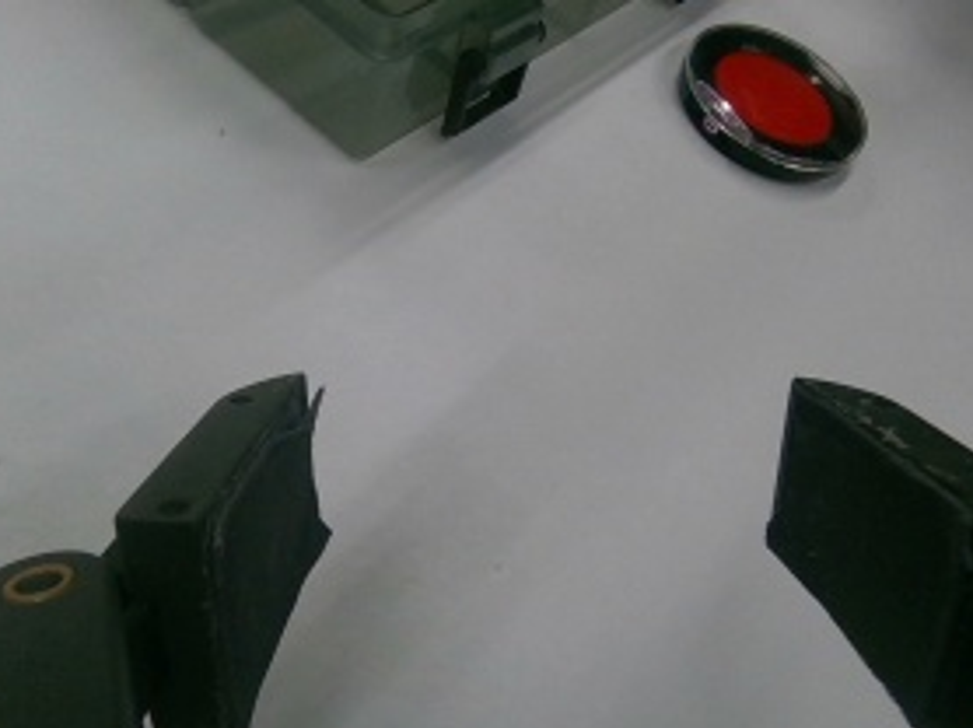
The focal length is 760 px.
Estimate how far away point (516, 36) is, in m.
0.177
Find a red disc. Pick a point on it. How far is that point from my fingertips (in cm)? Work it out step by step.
Where the fingertips would meet: at (536, 433), depth ≈ 11.2 cm
Red disc: at (771, 92), depth ≈ 23.6 cm
Forward = object depth − fingertip depth = 23.6 − 11.2 = 12.4 cm
Right of the fingertips ≈ 8.5 cm
Down from the fingertips ≈ -10.4 cm
Straight-line distance = √(forward² + right² + down²) = √(12.4² + 8.5² + (-10.4)²) = 18.3 cm
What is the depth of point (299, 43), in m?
0.173
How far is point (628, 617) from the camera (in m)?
0.152
